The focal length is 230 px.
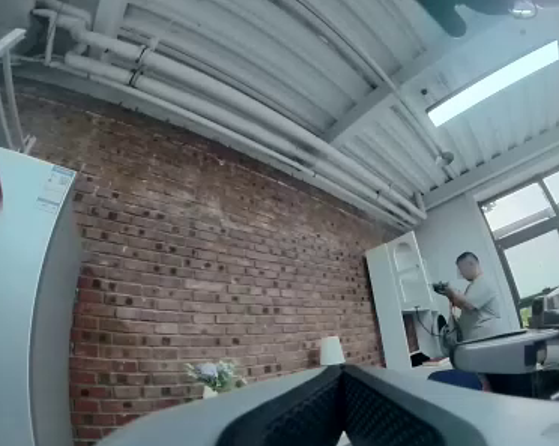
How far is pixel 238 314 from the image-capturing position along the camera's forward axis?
4.086 feet

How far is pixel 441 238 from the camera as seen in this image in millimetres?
2562

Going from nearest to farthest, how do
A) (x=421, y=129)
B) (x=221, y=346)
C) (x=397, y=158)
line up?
(x=221, y=346)
(x=421, y=129)
(x=397, y=158)

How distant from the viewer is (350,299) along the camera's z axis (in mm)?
1794

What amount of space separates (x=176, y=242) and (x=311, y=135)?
1180 mm

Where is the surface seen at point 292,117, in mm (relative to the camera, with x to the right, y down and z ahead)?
(88, -930, 1973)

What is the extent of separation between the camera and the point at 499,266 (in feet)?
6.049

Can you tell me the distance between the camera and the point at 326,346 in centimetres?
124.8

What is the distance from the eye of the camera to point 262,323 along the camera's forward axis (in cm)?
129.1

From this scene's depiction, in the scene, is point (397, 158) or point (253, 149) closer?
point (253, 149)

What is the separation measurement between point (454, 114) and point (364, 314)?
1841mm

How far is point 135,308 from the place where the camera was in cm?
98.9

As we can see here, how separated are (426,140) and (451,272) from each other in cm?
168.8

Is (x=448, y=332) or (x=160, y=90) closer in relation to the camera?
(x=160, y=90)

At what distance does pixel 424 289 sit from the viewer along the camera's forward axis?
1505 millimetres

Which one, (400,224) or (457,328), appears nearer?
(457,328)

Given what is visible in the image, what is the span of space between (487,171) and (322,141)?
7.582 feet

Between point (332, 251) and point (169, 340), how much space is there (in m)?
1.417

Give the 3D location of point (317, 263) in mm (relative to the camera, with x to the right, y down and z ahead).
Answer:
(301, 322, 1773)

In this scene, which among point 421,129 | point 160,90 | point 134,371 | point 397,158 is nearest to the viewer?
point 134,371

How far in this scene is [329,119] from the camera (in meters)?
1.985

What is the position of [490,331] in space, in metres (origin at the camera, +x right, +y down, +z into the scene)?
(1.636, 0.820, 1.166)

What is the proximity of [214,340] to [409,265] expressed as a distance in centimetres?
160.5
